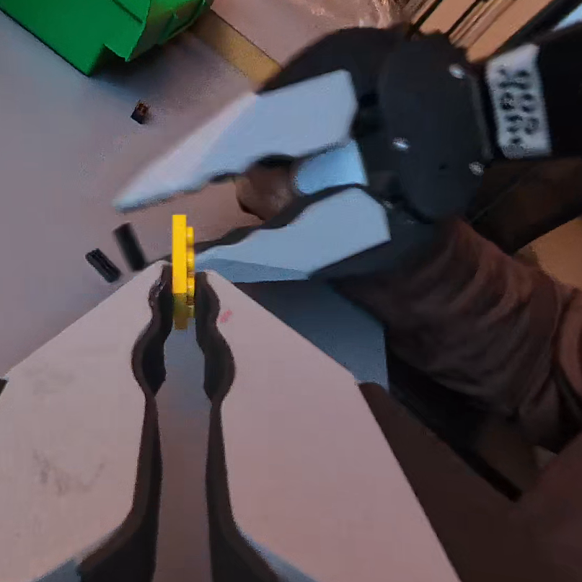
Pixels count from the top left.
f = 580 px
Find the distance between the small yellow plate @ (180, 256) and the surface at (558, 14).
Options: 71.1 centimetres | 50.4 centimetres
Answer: 71.1 centimetres
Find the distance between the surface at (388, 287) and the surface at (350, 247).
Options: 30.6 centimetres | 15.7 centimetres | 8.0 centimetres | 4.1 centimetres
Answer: 15.7 centimetres
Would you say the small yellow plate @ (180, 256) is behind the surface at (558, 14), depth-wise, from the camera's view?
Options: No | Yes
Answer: No
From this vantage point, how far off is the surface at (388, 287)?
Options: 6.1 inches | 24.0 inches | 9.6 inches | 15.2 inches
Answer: 15.2 inches
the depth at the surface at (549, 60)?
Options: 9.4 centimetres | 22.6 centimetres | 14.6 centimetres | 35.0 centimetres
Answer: 22.6 centimetres
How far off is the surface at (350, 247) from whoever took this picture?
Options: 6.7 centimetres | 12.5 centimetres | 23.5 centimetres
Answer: 23.5 centimetres
